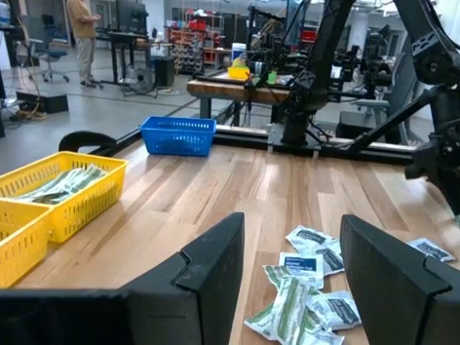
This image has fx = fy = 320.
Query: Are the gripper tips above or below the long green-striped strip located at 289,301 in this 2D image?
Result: In the 2D image, the gripper tips are above the long green-striped strip located at 289,301.
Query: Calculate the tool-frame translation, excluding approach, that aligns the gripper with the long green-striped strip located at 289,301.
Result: Aligning the claw with the long green-striped strip located at 289,301 in the gripper's own frame takes 1.0 cm right and 16.6 cm down.
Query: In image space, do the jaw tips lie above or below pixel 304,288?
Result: The jaw tips appear above pixel 304,288 in the image.
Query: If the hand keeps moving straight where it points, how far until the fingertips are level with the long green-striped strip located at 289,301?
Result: For the fingertips to be even with the long green-striped strip located at 289,301, the arm must advance 15.7 cm.
